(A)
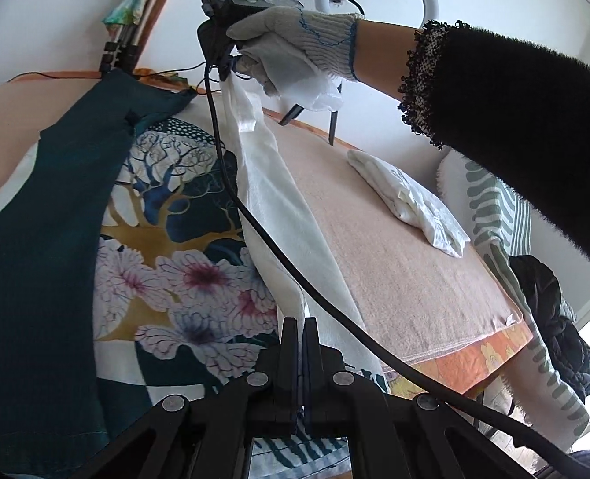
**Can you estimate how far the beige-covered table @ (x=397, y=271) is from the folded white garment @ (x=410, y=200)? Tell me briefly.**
About 0.16 metres.

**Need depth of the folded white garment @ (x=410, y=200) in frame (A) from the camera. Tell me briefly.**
Roughly 0.39 metres from the viewpoint.

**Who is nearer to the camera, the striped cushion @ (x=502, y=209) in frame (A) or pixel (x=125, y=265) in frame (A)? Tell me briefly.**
pixel (x=125, y=265) in frame (A)

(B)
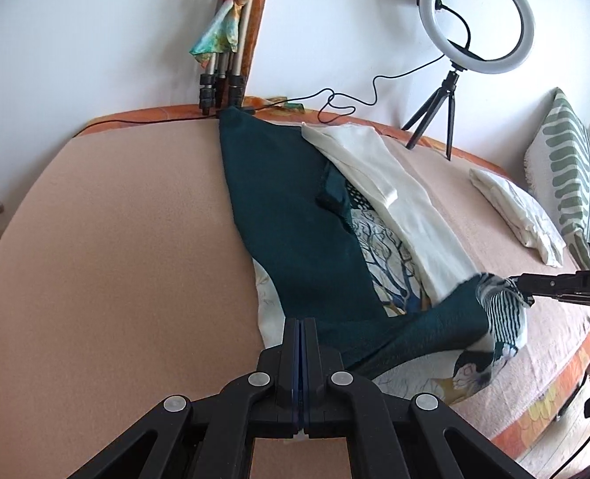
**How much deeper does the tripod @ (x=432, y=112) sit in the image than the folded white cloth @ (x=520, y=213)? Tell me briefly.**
The tripod @ (x=432, y=112) sits 0.10 metres further back.

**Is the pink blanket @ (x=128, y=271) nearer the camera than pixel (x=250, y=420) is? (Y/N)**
N

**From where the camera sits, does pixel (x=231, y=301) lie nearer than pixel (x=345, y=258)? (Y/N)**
Y

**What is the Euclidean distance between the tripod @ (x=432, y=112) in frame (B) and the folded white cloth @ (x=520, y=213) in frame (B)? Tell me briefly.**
Approximately 0.26 metres.

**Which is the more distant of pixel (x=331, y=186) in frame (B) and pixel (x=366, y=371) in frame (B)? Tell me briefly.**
The more distant is pixel (x=331, y=186) in frame (B).

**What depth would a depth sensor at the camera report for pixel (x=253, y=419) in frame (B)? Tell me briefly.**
Pixel (x=253, y=419) in frame (B) sits about 0.06 metres away.

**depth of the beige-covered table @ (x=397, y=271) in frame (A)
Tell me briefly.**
I'd say 0.28 metres.

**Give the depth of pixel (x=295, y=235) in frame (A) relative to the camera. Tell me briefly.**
0.21 metres, roughly.

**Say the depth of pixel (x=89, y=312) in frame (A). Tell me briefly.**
Looks like 0.10 metres.

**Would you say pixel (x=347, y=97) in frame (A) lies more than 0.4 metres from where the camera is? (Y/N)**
Y

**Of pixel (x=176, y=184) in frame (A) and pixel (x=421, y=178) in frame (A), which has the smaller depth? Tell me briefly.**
Pixel (x=176, y=184) in frame (A), I think.

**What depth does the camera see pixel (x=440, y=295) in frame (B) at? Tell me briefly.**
Close to 0.22 metres.

